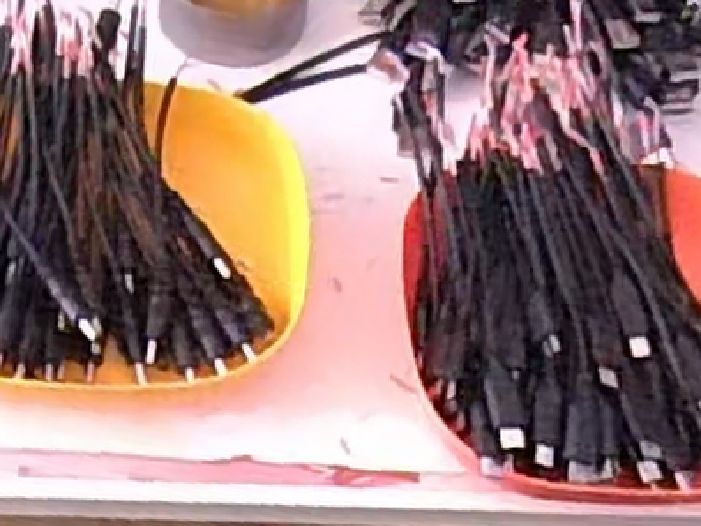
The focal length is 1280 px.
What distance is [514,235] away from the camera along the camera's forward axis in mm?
438

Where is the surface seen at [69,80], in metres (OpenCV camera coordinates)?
(-0.102, -0.067, 0.460)

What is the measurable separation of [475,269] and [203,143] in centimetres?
11.2

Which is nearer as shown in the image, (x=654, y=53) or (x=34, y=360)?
(x=34, y=360)

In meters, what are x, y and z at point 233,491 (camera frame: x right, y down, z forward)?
(-0.038, 0.074, 0.411)

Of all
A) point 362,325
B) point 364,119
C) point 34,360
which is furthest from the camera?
point 364,119

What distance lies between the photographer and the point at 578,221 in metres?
0.450

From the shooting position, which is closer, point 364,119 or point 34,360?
point 34,360

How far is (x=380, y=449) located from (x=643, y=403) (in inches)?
3.42

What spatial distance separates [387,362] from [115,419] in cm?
9.7

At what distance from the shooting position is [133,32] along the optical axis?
1.576 ft

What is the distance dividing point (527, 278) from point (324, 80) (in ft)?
0.488

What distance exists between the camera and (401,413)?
43.3 cm

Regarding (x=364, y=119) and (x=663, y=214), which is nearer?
(x=663, y=214)

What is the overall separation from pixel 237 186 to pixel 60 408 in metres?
0.108

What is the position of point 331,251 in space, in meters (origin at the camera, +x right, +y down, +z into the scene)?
(-0.008, -0.004, 0.476)

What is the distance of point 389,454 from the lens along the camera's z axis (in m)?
0.422

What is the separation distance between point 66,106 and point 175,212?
56mm

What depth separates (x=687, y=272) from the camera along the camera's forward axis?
462mm

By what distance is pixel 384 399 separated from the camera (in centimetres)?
43.6

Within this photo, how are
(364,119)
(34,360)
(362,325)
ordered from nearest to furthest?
1. (34,360)
2. (362,325)
3. (364,119)

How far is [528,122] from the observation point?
1.534 ft

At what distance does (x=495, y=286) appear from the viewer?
426mm
